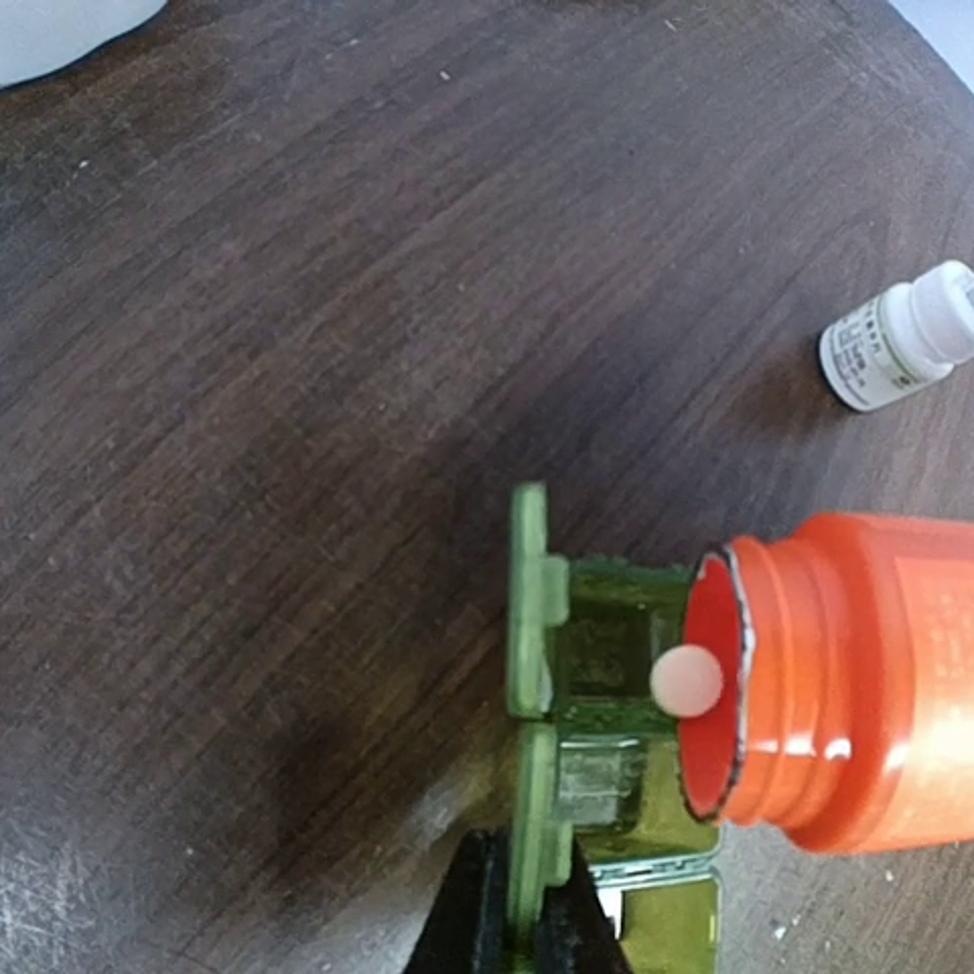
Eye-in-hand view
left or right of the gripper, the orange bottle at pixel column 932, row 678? Right
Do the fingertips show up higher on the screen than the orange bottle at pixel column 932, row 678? No
